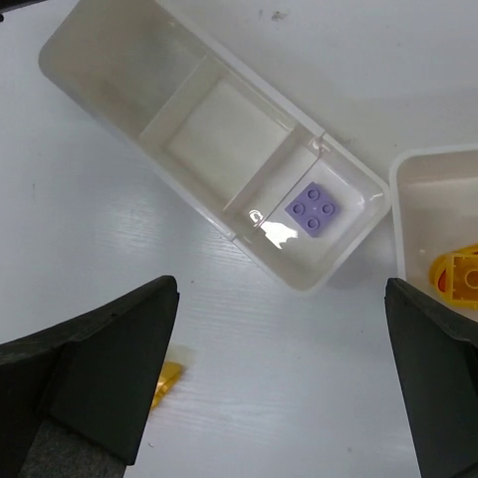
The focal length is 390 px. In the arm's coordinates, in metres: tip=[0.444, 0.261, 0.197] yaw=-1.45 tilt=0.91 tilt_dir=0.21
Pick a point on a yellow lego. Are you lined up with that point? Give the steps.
Yellow lego: at (166, 383)
Spot straight below the gripper: (315, 267)
Error right in the image ≈ -0.119 m
Error up in the image ≈ -0.095 m
Image right, in the arm's axes = (cos(yaw), sin(yaw)) = (cos(-1.45), sin(-1.45)) = (0.121, -0.993)
Image up, in the arm's axes = (-sin(yaw), cos(yaw)) = (0.993, 0.121)
Move = error right × image right + error up × image up = -0.119 × (0.121, -0.993) + (-0.095) × (0.993, 0.121) = (-0.109, 0.107) m
Target = tip + move = (0.444, 0.261) + (-0.109, 0.107) = (0.335, 0.368) m
Distance to move = √((-0.109)² + 0.107²) = 0.153 m
Lined up (within 0.02 m)? 0.153 ≥ 0.02, so no
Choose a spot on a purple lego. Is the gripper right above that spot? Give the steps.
Purple lego: at (313, 210)
Spot straight below the gripper: (315, 267)
Error right in the image ≈ -0.001 m
Error up in the image ≈ 0.044 m
Image right, in the arm's axes = (cos(yaw), sin(yaw)) = (cos(-1.45), sin(-1.45)) = (0.121, -0.993)
Image up, in the arm's axes = (-sin(yaw), cos(yaw)) = (0.993, 0.121)
Move = error right × image right + error up × image up = -0.001 × (0.121, -0.993) + 0.044 × (0.993, 0.121) = (0.044, 0.006) m
Target = tip + move = (0.444, 0.261) + (0.044, 0.006) = (0.488, 0.267) m
Distance to move = √(0.044² + 0.006²) = 0.044 m
Lined up (within 0.02 m)? 0.044 ≥ 0.02, so no
